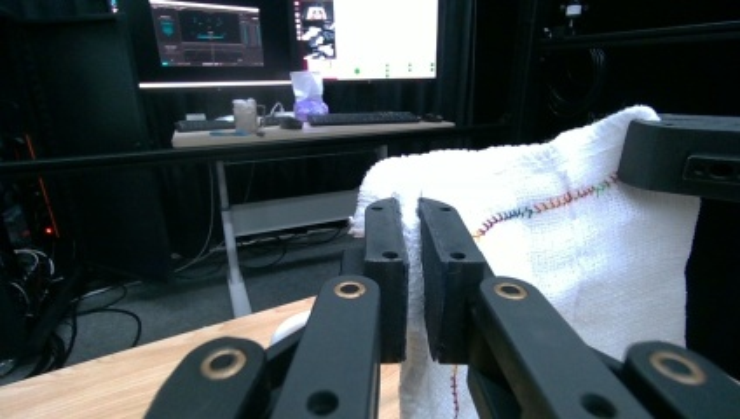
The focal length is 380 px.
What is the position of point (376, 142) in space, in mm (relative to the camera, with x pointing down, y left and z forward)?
(-220, -18, 1233)

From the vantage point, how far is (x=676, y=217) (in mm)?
127

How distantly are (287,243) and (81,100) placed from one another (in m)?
1.14

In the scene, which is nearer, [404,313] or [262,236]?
[404,313]

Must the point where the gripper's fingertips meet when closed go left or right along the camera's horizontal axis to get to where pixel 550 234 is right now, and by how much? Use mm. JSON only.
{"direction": "right", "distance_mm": 49}

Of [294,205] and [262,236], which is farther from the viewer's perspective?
[262,236]

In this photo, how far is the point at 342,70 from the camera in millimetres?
1635

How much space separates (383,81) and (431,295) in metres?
1.73

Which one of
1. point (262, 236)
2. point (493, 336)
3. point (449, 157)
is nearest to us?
point (493, 336)

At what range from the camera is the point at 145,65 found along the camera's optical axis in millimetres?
1328

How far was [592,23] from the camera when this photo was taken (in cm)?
120.9

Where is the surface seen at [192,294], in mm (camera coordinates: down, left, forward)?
(375, 792, 1684)

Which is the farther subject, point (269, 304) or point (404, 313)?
point (269, 304)

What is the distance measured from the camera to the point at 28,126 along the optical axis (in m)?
1.53

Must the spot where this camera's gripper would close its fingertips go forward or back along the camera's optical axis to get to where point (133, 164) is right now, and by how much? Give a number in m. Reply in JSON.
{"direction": "forward", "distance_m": 0.830}

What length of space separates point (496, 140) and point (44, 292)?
1.85 meters

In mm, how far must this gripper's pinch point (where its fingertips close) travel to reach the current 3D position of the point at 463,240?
30

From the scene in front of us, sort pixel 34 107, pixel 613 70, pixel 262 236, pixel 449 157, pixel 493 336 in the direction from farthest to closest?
1. pixel 262 236
2. pixel 34 107
3. pixel 613 70
4. pixel 449 157
5. pixel 493 336

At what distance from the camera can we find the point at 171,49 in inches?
53.42

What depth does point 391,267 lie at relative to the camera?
0.252 feet

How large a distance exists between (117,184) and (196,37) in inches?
25.24

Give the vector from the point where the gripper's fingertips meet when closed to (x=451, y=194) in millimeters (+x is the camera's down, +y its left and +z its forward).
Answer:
(-6, -14, 0)

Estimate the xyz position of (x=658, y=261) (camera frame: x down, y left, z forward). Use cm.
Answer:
(1.7, -9.5, 12.3)

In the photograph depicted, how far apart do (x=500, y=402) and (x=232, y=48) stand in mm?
1636

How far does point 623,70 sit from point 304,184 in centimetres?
152.2

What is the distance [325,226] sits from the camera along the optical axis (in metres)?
2.29

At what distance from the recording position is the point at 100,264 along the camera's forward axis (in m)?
1.69
